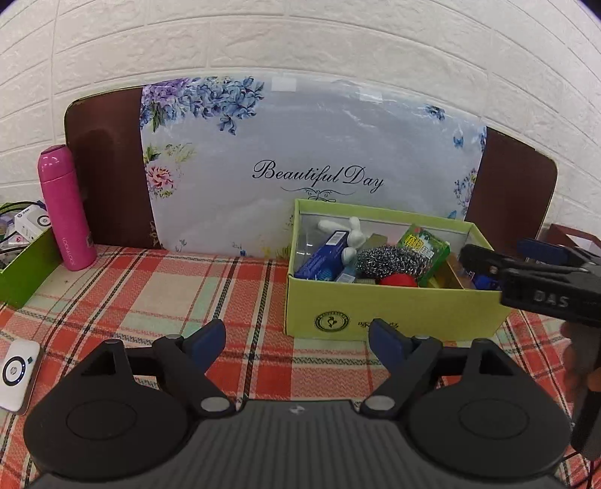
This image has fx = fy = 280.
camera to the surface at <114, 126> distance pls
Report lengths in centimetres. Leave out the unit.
30.7
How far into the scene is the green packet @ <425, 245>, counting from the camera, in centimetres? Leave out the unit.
31.5
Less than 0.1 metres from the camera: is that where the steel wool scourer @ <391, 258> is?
no
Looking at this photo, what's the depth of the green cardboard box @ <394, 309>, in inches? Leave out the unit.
10.4
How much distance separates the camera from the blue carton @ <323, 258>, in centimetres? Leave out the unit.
29.6
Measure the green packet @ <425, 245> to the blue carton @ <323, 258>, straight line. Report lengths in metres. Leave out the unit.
0.130
